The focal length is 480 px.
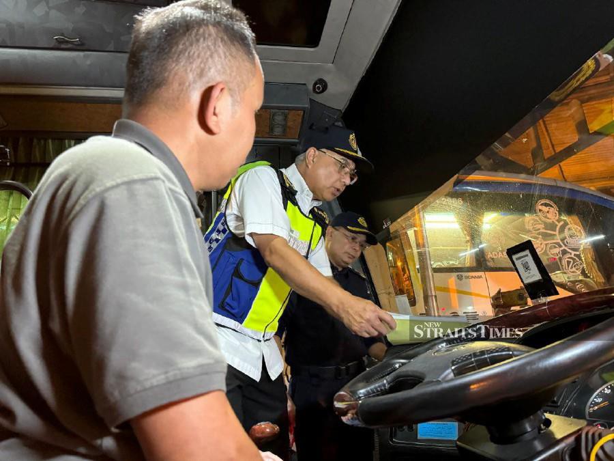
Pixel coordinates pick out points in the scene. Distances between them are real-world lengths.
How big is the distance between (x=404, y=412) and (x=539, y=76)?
1.09 m

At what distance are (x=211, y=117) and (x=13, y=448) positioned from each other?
428 millimetres

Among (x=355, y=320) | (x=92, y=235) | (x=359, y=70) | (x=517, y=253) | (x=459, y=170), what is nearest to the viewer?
(x=92, y=235)

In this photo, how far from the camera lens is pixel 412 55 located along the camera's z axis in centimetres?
196

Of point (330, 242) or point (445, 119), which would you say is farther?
point (330, 242)

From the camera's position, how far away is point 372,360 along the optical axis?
2438 mm

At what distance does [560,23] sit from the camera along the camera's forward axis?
1173mm

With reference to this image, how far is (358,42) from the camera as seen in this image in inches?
83.5

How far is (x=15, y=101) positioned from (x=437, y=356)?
2.40m

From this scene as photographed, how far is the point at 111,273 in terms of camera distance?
1.32 feet

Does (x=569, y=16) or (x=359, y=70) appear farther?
(x=359, y=70)

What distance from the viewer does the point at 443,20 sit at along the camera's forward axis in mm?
1729

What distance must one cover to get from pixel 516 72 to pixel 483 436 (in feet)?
3.59

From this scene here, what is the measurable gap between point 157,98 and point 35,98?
198cm

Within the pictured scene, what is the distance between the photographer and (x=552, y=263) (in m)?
0.92

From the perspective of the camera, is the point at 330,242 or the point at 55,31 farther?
the point at 330,242

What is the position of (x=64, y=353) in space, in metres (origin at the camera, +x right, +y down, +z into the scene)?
(-0.24, 0.12, 0.48)

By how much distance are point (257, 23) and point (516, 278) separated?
4.78 ft

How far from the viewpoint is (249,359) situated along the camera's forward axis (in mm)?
1569

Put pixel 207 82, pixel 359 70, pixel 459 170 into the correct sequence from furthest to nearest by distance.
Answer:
pixel 359 70
pixel 459 170
pixel 207 82

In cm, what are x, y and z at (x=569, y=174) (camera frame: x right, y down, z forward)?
(50, -11, 91)

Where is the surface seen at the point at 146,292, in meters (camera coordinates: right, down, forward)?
(-0.13, 0.05, 0.40)

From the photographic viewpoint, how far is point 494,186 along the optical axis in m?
1.26
